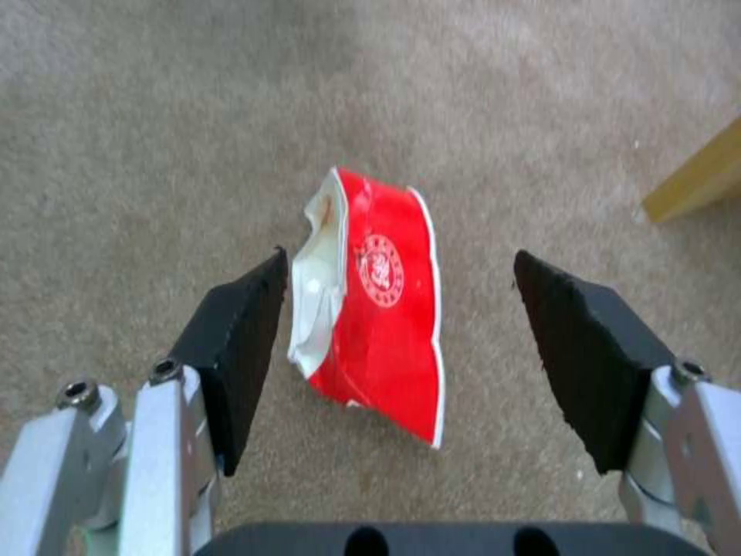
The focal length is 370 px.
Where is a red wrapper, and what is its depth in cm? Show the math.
Pixel: (363, 272)
Endpoints: (294, 303), (440, 310)
Span in the image = √((440 − 294)² + (310 − 303)²) = 146 px
Actual span ≈ 10.1 cm
Distance = focal length × actual span / span in the image = 370 × 10.1 / 146 = 25.6 cm
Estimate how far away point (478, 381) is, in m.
0.277
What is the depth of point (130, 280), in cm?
24.3
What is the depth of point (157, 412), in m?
0.072
